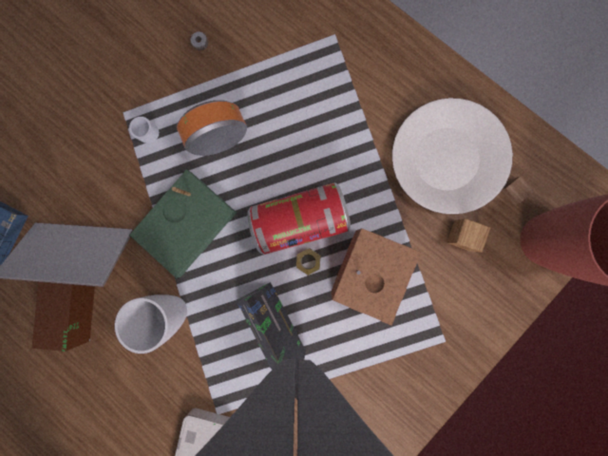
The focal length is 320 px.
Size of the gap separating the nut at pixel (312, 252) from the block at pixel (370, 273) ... 2.6 centimetres
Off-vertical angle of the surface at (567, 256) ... 3°
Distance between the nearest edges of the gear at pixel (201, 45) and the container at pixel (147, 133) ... 12.6 centimetres
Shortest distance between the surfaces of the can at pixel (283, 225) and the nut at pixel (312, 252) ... 1.1 centimetres
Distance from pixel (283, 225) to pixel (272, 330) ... 12.2 centimetres
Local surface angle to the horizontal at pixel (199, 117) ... 2°
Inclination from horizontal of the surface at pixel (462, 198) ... 28°
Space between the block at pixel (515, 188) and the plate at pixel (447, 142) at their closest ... 1.0 centimetres
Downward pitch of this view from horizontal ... 86°
